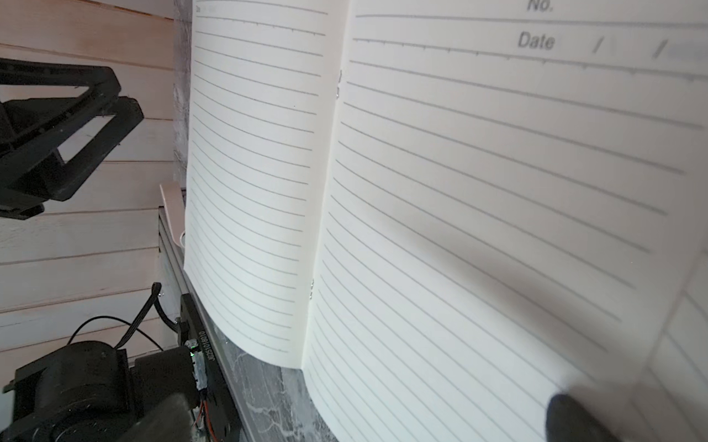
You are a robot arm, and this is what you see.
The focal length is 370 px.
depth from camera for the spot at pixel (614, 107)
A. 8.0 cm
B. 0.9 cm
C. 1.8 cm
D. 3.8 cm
A. 8.0 cm
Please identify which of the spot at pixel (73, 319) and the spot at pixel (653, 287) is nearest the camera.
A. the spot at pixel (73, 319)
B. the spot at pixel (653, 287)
B. the spot at pixel (653, 287)
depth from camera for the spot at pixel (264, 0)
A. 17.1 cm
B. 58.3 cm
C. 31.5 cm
A. 17.1 cm
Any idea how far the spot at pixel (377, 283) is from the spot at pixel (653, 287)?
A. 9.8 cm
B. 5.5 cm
A. 9.8 cm
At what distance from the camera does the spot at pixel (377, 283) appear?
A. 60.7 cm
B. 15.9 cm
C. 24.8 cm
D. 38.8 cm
B. 15.9 cm
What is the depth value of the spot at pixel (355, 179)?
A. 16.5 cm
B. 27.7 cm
A. 16.5 cm
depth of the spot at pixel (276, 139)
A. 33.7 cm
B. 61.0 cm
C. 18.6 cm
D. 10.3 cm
C. 18.6 cm
